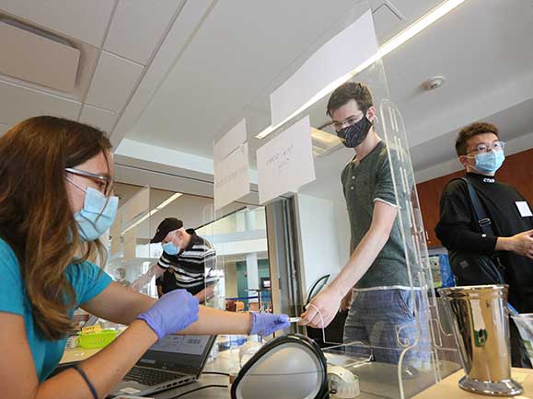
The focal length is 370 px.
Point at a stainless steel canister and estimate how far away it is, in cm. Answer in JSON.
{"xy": [482, 337], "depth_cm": 59.2}
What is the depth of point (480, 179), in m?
1.431
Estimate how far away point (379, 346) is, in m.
0.872
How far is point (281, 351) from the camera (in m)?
0.717
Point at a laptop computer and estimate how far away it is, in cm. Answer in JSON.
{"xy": [167, 365], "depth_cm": 106.6}
